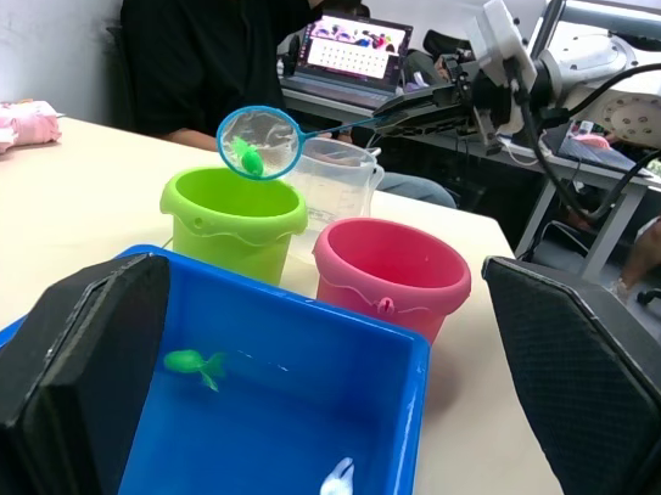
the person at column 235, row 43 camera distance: 1006 millimeters.
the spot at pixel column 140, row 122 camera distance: 952 millimeters.
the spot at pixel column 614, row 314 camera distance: 71 millimeters.
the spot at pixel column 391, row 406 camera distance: 292 millimeters.
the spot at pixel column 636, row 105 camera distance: 379 millimeters.
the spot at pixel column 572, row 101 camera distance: 388 millimeters.
